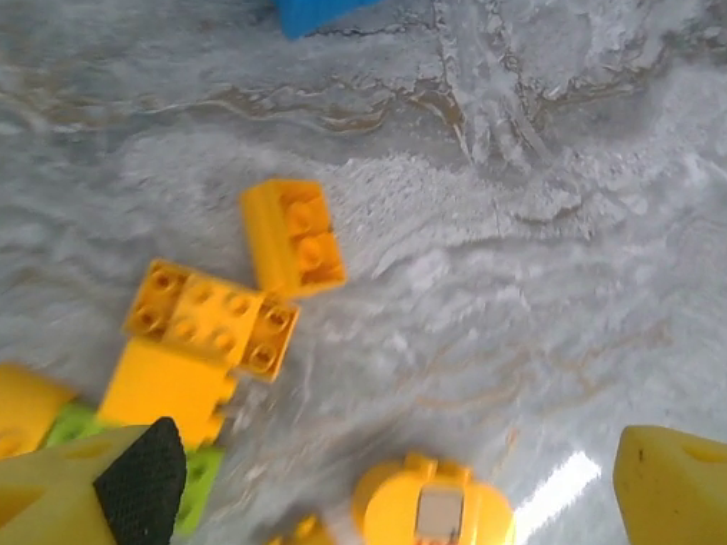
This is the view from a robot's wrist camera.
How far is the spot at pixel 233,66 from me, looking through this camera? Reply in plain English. The range from the camera to the spot at pixel 233,66 is 269 mm.
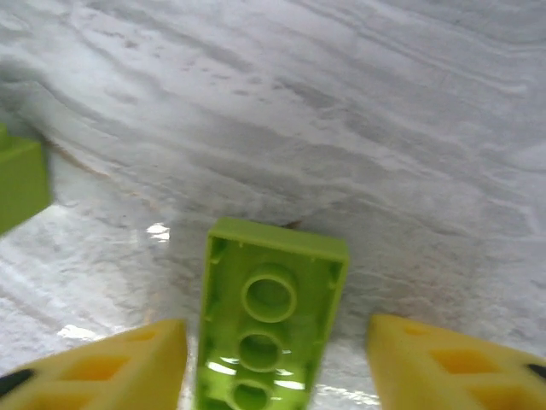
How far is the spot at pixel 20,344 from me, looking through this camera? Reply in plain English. The range from the camera to the spot at pixel 20,344 is 113 mm.
